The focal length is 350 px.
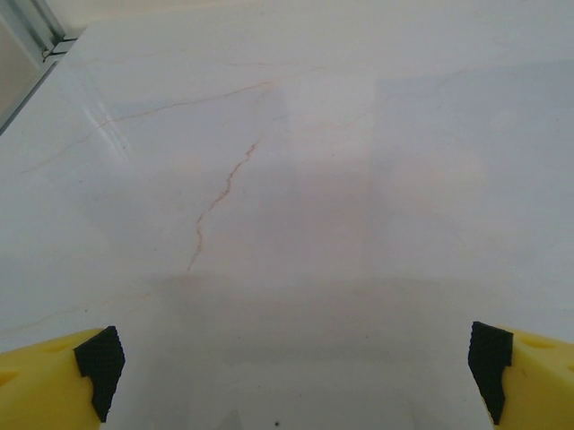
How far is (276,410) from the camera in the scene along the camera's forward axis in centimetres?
13.5

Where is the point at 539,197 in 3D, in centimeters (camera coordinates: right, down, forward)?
(12.6, -0.8, 17.5)

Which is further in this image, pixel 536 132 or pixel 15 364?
pixel 536 132

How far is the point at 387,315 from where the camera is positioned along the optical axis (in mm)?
150

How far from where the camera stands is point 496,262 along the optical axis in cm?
15.8

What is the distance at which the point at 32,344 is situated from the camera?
167 mm

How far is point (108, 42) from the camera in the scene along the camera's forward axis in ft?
1.162

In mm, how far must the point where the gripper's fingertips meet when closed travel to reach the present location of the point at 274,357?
59

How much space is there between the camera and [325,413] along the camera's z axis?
5.18 inches

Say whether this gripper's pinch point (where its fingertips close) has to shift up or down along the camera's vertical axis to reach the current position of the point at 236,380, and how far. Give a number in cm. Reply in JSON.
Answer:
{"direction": "down", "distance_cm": 3.3}

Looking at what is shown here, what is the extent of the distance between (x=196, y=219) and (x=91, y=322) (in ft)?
0.237

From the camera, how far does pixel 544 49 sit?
247 millimetres

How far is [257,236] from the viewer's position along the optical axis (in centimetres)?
18.4

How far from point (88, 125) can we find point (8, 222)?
0.092 metres

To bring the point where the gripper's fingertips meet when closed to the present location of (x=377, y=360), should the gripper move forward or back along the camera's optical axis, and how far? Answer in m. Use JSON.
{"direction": "forward", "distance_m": 0.047}

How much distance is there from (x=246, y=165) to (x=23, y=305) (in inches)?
5.50

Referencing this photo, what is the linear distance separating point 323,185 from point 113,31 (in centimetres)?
32.0

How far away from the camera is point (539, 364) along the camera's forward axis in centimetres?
6.9

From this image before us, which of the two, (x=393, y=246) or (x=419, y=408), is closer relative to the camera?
(x=419, y=408)

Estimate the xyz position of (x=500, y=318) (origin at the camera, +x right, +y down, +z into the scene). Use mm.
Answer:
(87, 43, 143)

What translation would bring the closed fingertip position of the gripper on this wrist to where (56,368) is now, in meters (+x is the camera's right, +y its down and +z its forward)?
(-0.049, -0.004, -0.023)

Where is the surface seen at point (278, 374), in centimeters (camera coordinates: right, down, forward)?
(-0.4, 6.5, 14.2)

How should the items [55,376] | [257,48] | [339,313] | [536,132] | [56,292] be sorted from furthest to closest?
[257,48] → [536,132] → [56,292] → [339,313] → [55,376]

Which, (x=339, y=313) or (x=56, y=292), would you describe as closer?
(x=339, y=313)

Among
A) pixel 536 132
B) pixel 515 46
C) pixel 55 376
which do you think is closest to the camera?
pixel 55 376

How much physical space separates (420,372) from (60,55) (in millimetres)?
444

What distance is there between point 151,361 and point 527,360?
0.458 feet
